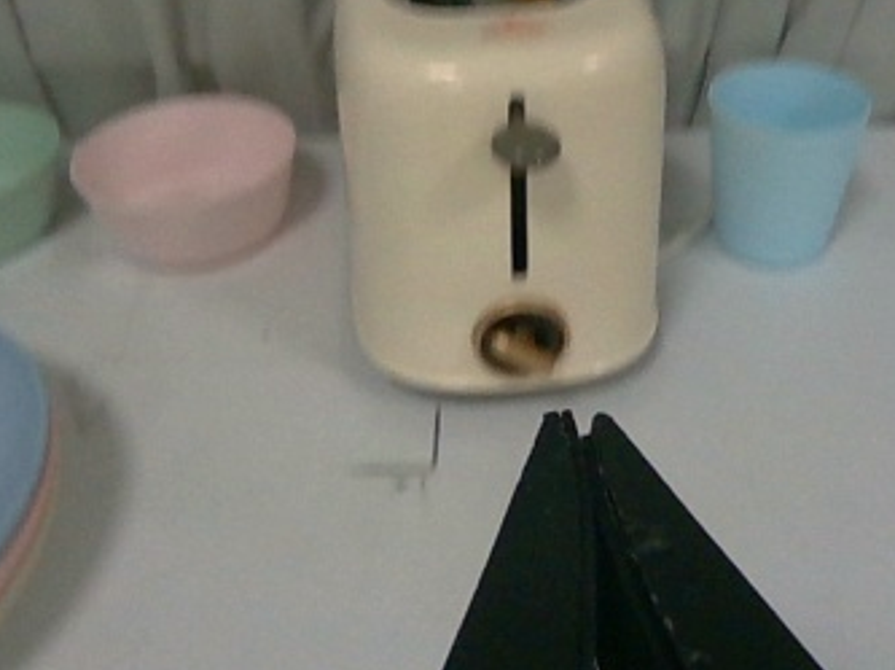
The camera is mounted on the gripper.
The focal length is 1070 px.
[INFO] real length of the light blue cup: 10cm
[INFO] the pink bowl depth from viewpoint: 60cm
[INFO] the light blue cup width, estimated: 6cm
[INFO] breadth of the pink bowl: 11cm
